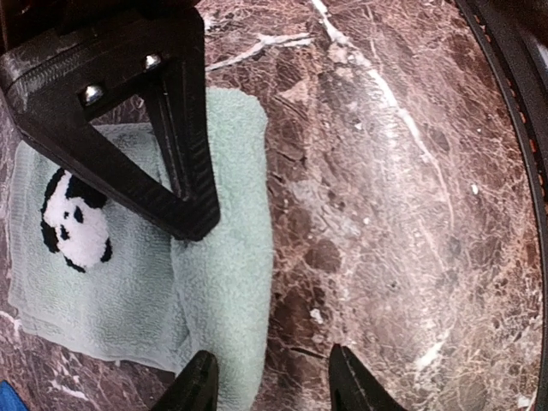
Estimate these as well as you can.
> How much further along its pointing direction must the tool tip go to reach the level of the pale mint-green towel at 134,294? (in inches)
Roughly 1.3 in.
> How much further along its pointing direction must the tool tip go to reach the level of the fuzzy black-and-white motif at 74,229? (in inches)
Roughly 2.0 in.
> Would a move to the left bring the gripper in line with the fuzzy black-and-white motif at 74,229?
Yes.
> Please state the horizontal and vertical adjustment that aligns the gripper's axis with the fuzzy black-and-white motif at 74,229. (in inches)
Left 4.0 in, then up 1.0 in.
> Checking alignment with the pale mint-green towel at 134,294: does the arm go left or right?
Left.
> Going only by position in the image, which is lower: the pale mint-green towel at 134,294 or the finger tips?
The finger tips.
